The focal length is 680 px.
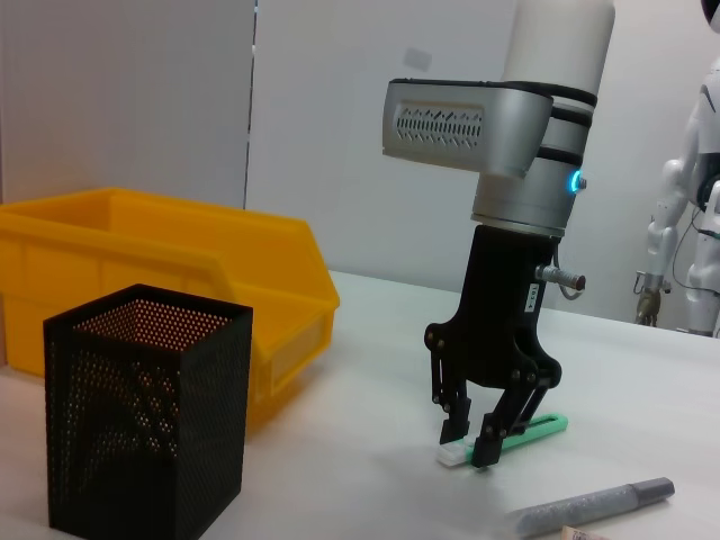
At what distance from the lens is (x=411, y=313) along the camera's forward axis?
2.383 feet

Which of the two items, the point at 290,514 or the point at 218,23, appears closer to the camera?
the point at 290,514

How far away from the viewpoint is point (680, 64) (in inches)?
88.31

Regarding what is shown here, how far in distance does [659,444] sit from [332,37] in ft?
1.822

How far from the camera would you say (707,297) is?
5.786 feet

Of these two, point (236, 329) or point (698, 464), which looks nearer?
point (236, 329)

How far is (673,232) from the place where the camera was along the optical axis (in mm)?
2212

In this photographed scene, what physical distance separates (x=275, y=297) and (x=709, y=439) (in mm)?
344

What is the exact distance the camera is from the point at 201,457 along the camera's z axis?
0.333m

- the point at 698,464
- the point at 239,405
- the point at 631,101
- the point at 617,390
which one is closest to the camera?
the point at 239,405

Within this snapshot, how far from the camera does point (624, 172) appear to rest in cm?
238.4

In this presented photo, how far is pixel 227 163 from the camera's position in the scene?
31.82 inches

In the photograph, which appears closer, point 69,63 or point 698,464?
point 698,464

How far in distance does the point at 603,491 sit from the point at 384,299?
15.19 inches

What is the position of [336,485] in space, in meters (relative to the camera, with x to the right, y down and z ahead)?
(-0.009, 0.125, 0.404)

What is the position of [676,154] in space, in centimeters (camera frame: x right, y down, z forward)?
(108.6, -39.5, 231.3)

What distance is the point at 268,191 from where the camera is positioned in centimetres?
86.1

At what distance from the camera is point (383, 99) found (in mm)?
805

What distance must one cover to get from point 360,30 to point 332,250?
0.861 feet

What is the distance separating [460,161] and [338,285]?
1.526ft

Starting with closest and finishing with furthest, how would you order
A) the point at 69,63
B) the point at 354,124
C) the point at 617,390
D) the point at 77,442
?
the point at 77,442
the point at 69,63
the point at 617,390
the point at 354,124

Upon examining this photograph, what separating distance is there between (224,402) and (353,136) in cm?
53.4

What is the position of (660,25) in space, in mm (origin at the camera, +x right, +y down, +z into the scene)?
(998, -800, 2233)
